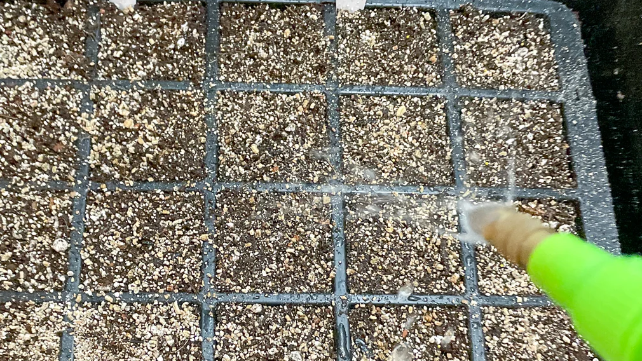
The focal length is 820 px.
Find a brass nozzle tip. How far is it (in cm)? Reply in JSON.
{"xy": [512, 232], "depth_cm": 21.2}
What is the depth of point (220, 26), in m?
0.41
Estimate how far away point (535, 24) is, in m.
0.42
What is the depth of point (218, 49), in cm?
40.9
